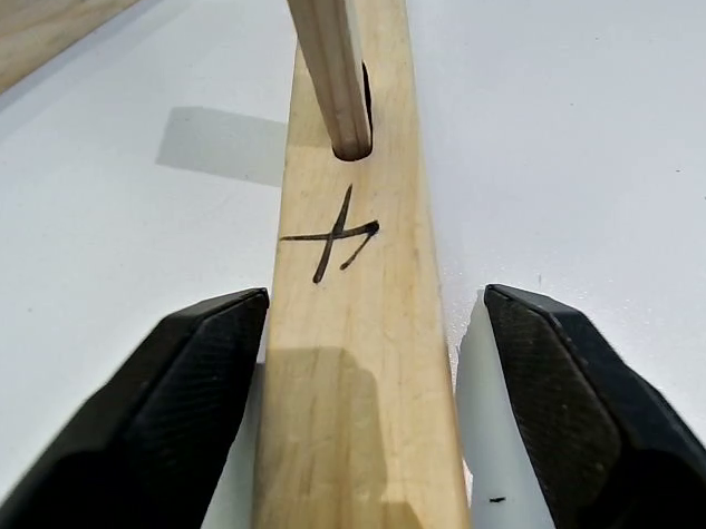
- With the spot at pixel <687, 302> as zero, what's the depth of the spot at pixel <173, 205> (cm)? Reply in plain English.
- The distance from the camera to the spot at pixel <173, 205> exceeds that to the spot at pixel <687, 302> by 3.7 centimeters.
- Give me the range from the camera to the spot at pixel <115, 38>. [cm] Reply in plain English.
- From the lens, the spot at pixel <115, 38> is about 18.3 centimeters away.
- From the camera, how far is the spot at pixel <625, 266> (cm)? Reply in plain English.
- In camera coordinates, the spot at pixel <625, 266> has a depth of 10.2 centimeters.
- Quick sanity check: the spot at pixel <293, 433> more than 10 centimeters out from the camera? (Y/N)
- N
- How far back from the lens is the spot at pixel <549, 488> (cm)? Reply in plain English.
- The camera sees the spot at pixel <549, 488> at a depth of 6.5 centimeters.
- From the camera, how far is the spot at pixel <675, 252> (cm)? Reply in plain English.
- Seen from the camera, the spot at pixel <675, 252> lies at a depth of 10.2 centimeters.
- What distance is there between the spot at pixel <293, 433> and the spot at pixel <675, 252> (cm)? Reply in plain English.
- A straight line from the spot at pixel <293, 433> to the spot at pixel <675, 252> would be 12.5 centimeters long.
